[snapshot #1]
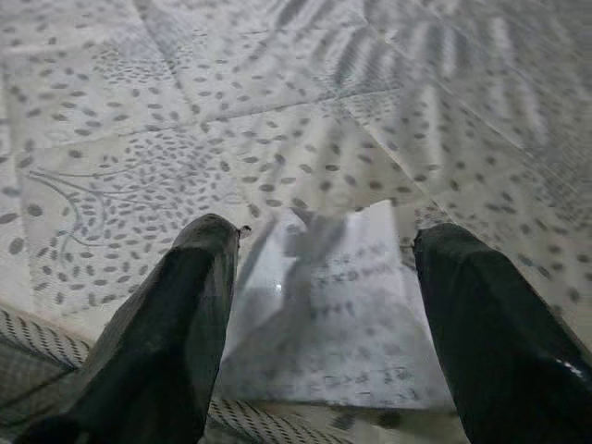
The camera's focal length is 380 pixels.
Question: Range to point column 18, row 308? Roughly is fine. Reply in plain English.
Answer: It's about 142 mm away.

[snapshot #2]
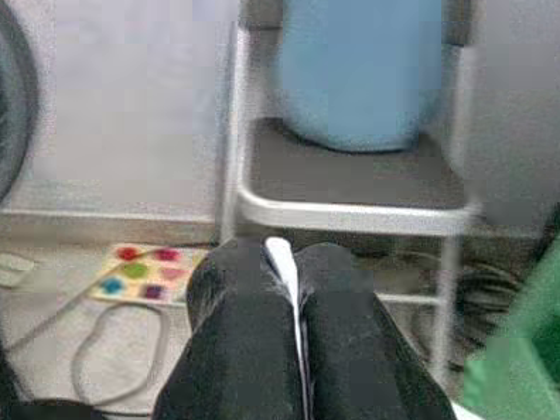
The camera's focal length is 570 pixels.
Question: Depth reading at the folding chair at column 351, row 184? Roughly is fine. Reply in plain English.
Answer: The folding chair at column 351, row 184 sits about 868 mm away.

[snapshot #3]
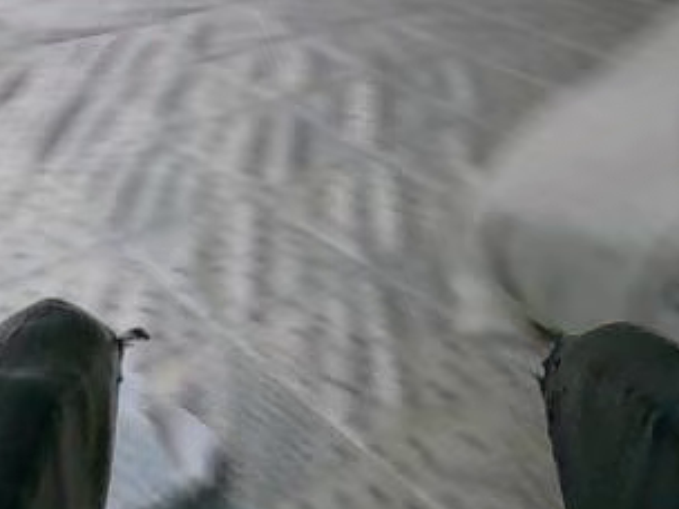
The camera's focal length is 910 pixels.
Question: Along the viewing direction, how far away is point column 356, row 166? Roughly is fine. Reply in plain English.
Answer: I'd estimate 582 mm.

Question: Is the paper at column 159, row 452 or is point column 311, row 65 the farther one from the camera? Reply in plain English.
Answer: Point column 311, row 65, I'd say.

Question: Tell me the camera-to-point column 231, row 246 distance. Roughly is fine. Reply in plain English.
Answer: Its depth is about 495 mm.

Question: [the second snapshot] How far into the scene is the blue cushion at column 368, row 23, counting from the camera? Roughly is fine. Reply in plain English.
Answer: Its depth is about 932 mm.

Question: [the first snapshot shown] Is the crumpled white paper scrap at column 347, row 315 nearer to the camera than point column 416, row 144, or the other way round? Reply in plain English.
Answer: the crumpled white paper scrap at column 347, row 315

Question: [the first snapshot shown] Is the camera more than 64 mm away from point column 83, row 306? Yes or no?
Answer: yes

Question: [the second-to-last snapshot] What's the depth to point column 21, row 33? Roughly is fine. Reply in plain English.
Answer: Roughly 432 mm.

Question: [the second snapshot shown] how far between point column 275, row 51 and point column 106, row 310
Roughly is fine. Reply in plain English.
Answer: roughly 600 mm

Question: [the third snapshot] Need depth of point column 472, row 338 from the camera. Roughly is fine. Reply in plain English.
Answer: The depth is 442 mm.

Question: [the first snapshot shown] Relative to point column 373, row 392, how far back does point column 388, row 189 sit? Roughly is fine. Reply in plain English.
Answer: Point column 388, row 189 sits 82 mm further back.

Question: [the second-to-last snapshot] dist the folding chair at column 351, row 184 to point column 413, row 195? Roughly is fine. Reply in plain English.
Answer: roughly 91 mm

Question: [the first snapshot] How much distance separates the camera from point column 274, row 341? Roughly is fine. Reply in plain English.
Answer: Its depth is about 140 mm.

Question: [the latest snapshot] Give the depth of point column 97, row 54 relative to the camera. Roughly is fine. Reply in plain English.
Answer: 706 mm or so.

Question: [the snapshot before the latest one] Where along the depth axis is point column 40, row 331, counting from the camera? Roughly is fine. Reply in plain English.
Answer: The camera is 1074 mm from point column 40, row 331.

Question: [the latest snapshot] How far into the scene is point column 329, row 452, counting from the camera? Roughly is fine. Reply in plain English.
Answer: I'd say 373 mm.

